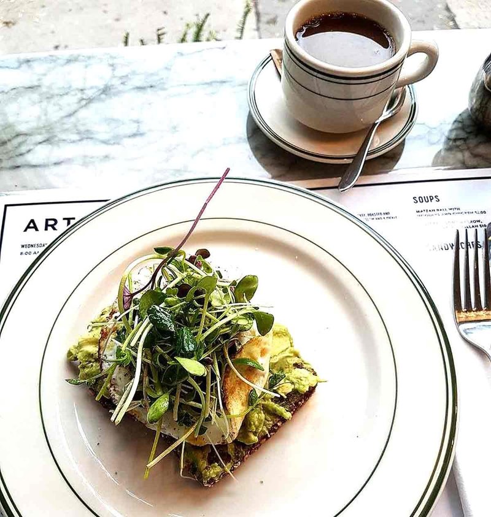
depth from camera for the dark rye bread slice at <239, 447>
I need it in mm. That's 505 mm.
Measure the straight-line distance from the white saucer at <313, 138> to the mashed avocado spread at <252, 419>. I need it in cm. About 23 cm apart.
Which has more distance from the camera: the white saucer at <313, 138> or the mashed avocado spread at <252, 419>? The white saucer is further.
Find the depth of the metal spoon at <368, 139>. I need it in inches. Looks like 24 in.
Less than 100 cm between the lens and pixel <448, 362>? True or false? True
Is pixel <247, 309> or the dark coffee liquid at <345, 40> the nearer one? It's pixel <247, 309>.
